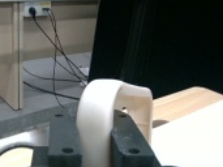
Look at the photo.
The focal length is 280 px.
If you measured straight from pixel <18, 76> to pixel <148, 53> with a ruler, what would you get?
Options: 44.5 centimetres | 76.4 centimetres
76.4 centimetres
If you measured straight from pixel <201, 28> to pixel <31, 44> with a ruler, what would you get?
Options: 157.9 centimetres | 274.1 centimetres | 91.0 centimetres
91.0 centimetres
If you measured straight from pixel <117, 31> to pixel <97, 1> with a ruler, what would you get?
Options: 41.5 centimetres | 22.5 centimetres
41.5 centimetres
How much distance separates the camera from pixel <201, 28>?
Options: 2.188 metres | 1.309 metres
1.309 metres
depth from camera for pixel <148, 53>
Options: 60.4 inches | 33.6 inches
60.4 inches
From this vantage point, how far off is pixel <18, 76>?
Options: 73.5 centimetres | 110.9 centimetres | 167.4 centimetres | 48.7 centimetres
167.4 centimetres
